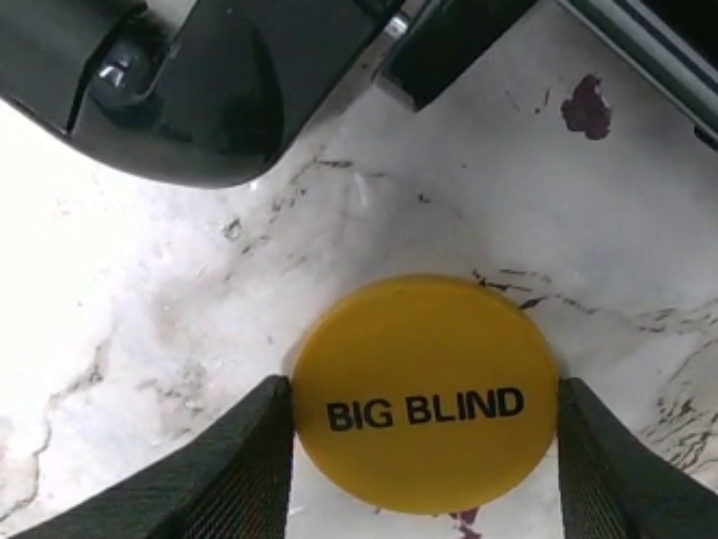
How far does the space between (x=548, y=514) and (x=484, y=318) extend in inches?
1.83

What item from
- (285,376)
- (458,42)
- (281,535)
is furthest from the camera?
(285,376)

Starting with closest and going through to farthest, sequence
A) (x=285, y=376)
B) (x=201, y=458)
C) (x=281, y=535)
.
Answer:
(x=201, y=458) < (x=281, y=535) < (x=285, y=376)

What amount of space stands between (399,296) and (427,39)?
62 millimetres

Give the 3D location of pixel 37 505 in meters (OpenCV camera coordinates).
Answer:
(-0.061, 0.046, 0.169)

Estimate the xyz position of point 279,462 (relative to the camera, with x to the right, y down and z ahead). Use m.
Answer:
(-0.012, 0.029, 0.129)

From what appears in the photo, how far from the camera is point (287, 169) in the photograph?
0.452 ft

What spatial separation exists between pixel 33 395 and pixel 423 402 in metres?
0.071

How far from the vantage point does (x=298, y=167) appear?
13.7 centimetres

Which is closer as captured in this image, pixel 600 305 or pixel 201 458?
pixel 201 458

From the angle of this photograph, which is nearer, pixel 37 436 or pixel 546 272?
pixel 546 272

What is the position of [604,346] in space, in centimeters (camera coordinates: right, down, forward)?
(4.3, 1.3, 14.4)

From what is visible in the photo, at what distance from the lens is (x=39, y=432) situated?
0.163 meters

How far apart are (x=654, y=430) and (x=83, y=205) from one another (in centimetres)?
10.7

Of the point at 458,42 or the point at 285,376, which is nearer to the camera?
the point at 458,42

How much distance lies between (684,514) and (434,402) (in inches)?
2.58

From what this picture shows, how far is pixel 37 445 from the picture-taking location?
16.4cm

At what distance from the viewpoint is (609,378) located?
0.480 ft

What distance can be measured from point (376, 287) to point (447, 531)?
0.054m

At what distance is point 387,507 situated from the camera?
6.08 inches

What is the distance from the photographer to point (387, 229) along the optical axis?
14.0 centimetres

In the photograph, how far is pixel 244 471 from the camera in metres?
0.109

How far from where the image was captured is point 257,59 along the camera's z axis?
99 mm
